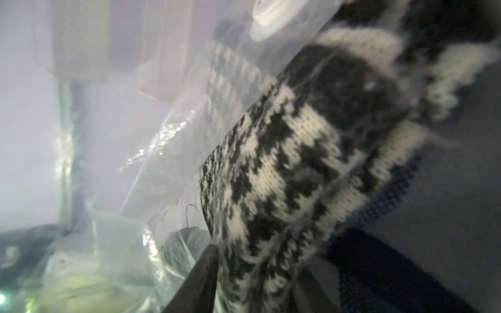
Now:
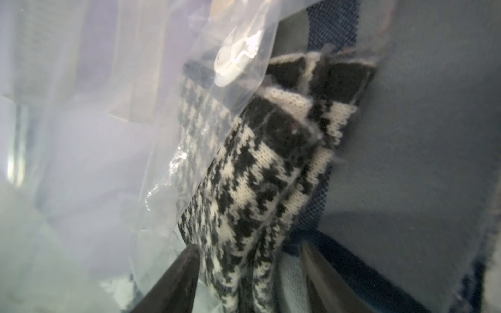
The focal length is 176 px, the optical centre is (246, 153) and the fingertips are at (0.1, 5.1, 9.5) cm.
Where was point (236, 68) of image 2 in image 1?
[284, 12]
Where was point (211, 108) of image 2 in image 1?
[241, 72]
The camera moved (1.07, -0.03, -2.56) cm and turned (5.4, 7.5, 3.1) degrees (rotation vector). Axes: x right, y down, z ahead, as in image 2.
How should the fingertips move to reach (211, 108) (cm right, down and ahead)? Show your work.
Same point in image 1: (241, 72)
Lens distortion: small, but non-square pixels can throw off triangulation
Depth ≈ 14.7 cm
Right of the camera ≈ -2.9 cm
Down from the camera ≈ -3.6 cm
Offset = (right, down, depth) - fingertips = (-2.9, -3.6, 14.7) - (0.1, 5.1, 9.5) = (-3.0, -8.7, 5.2) cm
Is that point where the fingertips would close? no
